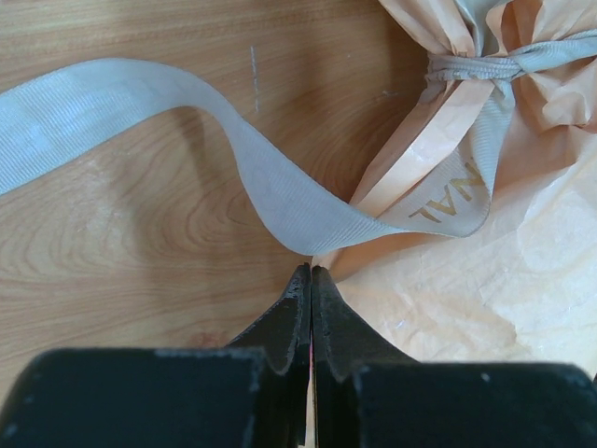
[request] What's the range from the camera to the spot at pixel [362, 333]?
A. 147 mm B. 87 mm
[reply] B
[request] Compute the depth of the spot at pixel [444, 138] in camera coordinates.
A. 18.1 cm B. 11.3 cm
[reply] B
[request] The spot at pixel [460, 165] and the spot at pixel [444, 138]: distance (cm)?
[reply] 1.2 cm
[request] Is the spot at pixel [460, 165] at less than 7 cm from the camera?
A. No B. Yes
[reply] A
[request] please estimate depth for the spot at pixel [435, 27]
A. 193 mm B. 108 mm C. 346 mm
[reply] B
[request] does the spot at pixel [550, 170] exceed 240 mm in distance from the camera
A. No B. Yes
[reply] A
